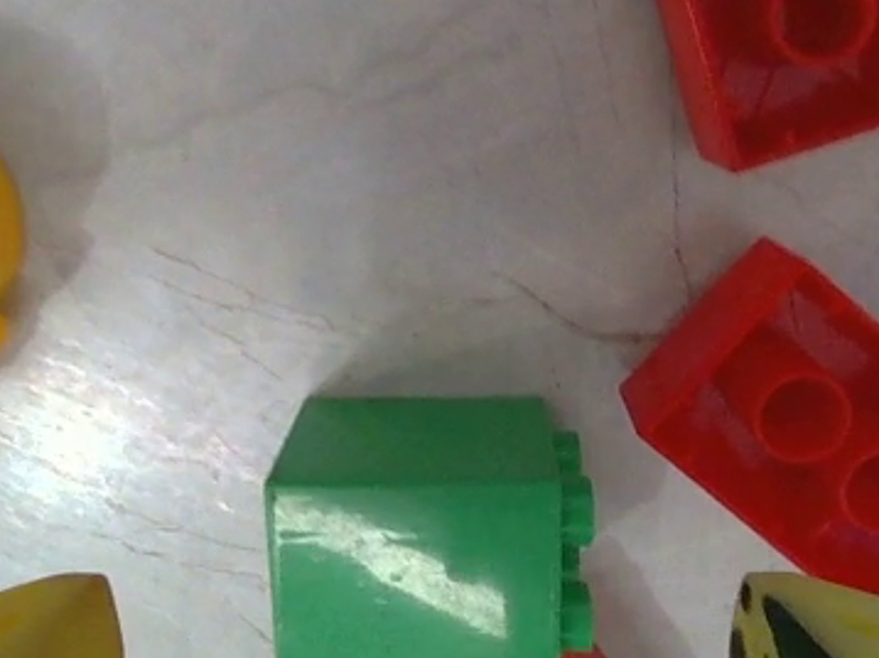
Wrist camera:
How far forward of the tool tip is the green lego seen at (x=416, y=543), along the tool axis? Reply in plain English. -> About 28 millimeters along the axis.
